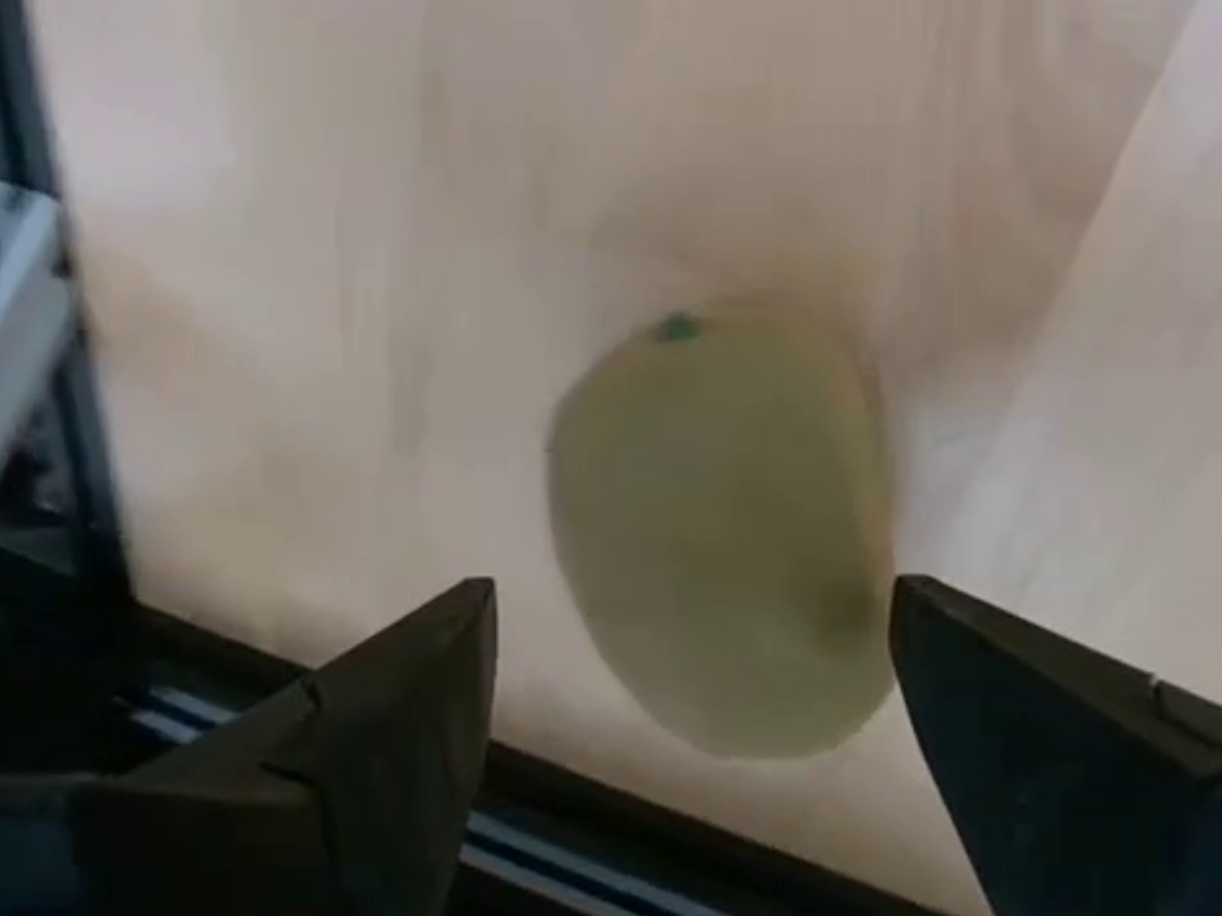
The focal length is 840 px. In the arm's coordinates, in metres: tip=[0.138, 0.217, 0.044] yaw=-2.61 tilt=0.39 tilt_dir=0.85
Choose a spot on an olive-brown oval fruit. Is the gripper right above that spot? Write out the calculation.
Olive-brown oval fruit: pixel (724, 526)
Where the gripper would land: (712, 566)
Gap right in the picture ~ 0.001 m
Gap up in the picture ~ 0.005 m
Picture right, in the arm's axes = (cos(yaw), sin(yaw)) = (cos(-2.61), sin(-2.61)) = (-0.862, -0.507)
Picture up, in the arm's axes = (-sin(yaw), cos(yaw)) = (0.507, -0.862)
Move = gap right * picture right + gap up * picture up = 0.001 * (-0.862, -0.507) + 0.005 * (0.507, -0.862) = (0.002, -0.005) m
New position = tip + move = (0.138, 0.217) + (0.002, -0.005) = (0.140, 0.212) m
Distance to move = sqrt(0.002**2 + (-0.005)**2) = 0.005 m
Lined up (within 0.02 m)? 0.005 < 0.02, so yes
